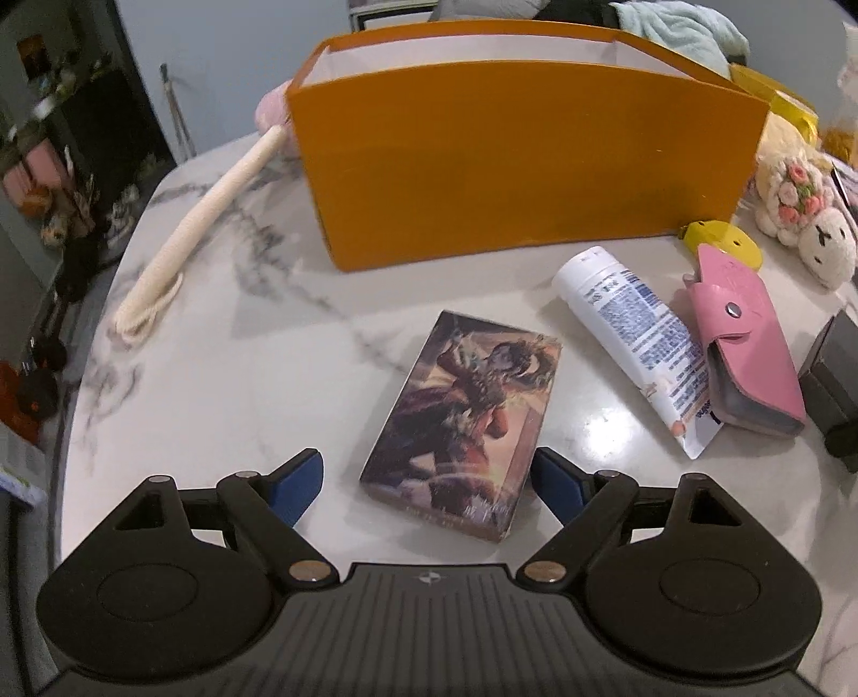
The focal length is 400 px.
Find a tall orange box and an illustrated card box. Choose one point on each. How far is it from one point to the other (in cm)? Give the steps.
Tall orange box: pixel (526, 161), depth ~ 18.4 cm
Illustrated card box: pixel (464, 424), depth ~ 14.7 cm
Offset across the image ~ 13.1 cm
Depth offset = 18.4 - 14.7 = 3.7 cm
Distance = sqrt(offset across the image**2 + depth offset**2) = sqrt(13.1**2 + 3.7**2) = 13.6 cm
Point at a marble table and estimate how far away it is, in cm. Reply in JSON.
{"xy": [226, 375], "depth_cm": 20.0}
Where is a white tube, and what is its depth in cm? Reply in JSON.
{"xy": [638, 332], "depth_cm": 16.7}
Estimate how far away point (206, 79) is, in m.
1.16
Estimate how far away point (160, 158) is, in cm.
241.8
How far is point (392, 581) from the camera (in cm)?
5.6
